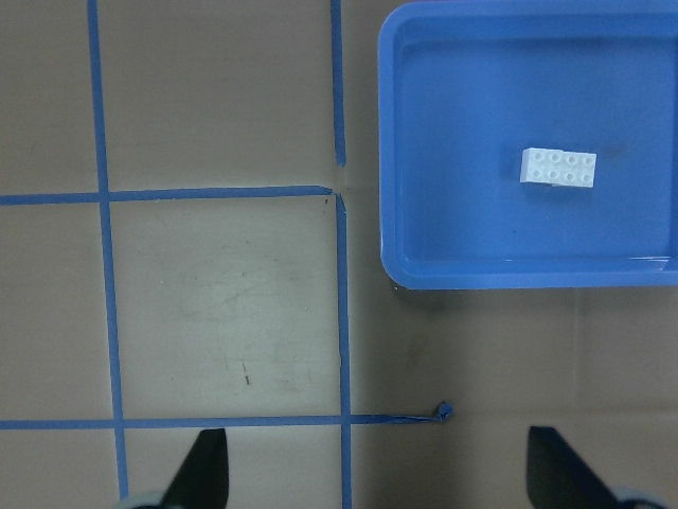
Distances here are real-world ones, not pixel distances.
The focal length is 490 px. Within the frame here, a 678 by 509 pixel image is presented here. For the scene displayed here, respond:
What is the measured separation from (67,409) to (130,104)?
32.7 cm

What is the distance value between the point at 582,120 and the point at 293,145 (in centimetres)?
28.6

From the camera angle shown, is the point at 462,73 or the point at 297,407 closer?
the point at 462,73

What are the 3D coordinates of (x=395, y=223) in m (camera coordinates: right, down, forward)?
(0.052, -0.032, 0.473)

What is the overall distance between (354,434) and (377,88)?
35.6cm

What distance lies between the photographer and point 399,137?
1.599 ft

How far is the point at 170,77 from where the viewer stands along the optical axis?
1.603 feet

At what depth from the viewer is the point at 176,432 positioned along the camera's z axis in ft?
1.71

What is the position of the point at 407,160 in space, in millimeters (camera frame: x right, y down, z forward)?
(65, -96, 490)

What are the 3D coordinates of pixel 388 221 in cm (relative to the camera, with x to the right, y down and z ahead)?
(4.4, -3.4, 46.5)

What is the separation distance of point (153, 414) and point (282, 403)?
0.453 feet

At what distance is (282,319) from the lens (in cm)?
50.9

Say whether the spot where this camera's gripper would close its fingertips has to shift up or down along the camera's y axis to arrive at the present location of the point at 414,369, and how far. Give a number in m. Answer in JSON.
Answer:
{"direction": "down", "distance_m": 0.060}

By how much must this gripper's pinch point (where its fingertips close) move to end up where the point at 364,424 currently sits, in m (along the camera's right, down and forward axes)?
(0.012, 0.119, 0.357)

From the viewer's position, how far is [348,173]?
0.49m

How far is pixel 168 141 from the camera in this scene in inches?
19.47

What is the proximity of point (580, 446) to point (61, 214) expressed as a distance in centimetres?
59.0

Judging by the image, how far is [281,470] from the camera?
1.717ft

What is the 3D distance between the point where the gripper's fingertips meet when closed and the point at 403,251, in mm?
346

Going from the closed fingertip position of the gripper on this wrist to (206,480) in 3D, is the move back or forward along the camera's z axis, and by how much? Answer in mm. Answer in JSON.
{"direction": "back", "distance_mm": 38}

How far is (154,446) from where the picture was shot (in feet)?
1.72

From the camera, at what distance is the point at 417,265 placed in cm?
49.6

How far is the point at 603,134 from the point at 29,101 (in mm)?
574

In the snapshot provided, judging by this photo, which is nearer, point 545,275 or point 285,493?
point 545,275
